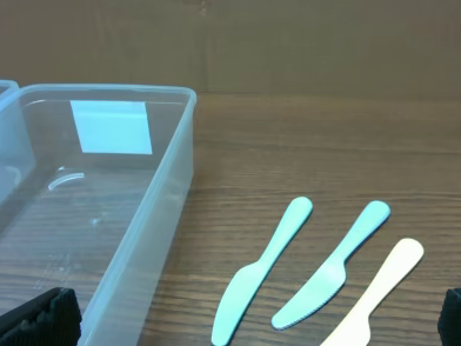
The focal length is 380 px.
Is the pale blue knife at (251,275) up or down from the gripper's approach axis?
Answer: down
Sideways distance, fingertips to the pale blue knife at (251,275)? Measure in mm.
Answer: 4 millimetres to the left
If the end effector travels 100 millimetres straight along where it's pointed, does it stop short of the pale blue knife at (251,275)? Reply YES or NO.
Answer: YES
